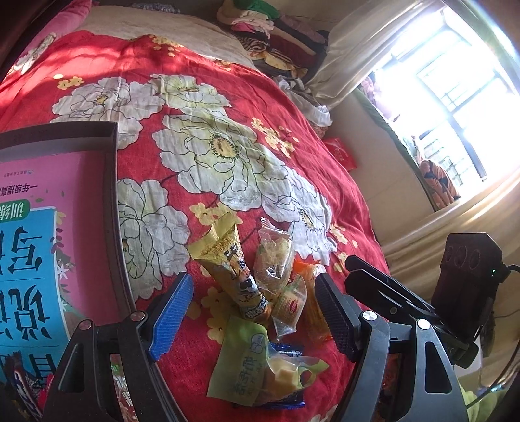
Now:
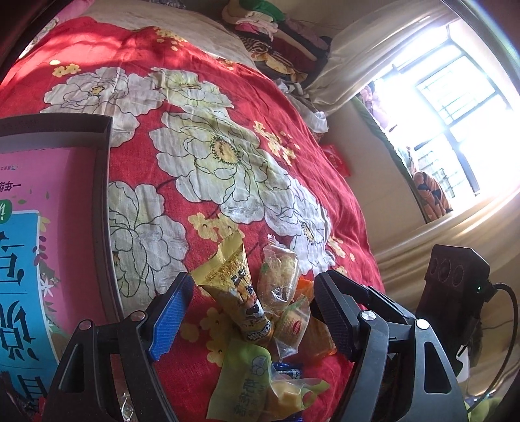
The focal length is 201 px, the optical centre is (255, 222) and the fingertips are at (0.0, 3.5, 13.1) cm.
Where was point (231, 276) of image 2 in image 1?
[223, 251]
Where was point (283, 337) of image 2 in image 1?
[280, 315]
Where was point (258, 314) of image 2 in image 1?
[251, 288]
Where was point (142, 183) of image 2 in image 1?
[147, 179]
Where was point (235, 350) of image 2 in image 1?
[234, 327]
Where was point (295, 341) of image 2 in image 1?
[292, 320]
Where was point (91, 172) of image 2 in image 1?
[101, 172]
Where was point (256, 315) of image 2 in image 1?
[249, 289]
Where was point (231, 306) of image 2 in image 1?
[226, 281]
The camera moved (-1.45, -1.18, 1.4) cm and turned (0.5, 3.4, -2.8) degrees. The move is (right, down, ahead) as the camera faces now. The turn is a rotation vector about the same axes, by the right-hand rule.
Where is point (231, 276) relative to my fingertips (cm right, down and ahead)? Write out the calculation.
Match in image 1: (223, 251)
Lens distortion: small
Corrected for the turn = (223, 251) rotated by (-0.5, -3.4, 2.8) degrees = (209, 251)
Parallax in y = 251 − 276 = -25 px
Pixels from centre = 251 − 222 = 29 px
Depth = (focal length × move down − pixels from centre × move ahead) / parallax = (201 × (-1.18) − 29 × 1.4) / (-25) = (-237.18 − 40.6) / (-25) = -277.78 / (-25) = 11.1 cm
Right of the camera = (x − centre x) × depth / focal length = (231 − 255) × 11.1 / 201 = -1.3 cm
Down from the camera = (y − centre y) × depth / focal length = (276 − 222) × 11.1 / 201 = 3.0 cm
From the fingertips = (right, down, depth) − fingertips = (-1.3, 3.0, 11.1) − (0.0, 3.5, 13.1) = (-1.3, -0.5, -2.0) cm
Is that point where the fingertips would close? yes
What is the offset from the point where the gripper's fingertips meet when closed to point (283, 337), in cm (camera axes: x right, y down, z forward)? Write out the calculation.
Match in image 1: (280, 315)
Lens distortion: large, but it mostly cancels out here
Corrected for the turn = (280, 315) rotated by (-0.5, -3.4, 2.8) degrees = (263, 317)
Parallax in x = 263 − 283 = -20 px
Pixels from centre = 263 − 255 = 8 px
Depth = (focal length × move right − pixels from centre × move ahead) / parallax = (201 × (-1.45) − 8 × 1.4) / (-20) = (-291.45 − 11.2) / (-20) = -302.65 / (-20) = 15.1 cm
Right of the camera ≈ 2.3 cm
Down from the camera ≈ 9.8 cm
From the fingertips = (right, down, depth) − fingertips = (2.3, 9.8, 15.1) − (0.0, 3.5, 13.1) = (2.3, 6.3, 2.0) cm
Is that point where the fingertips would close? no
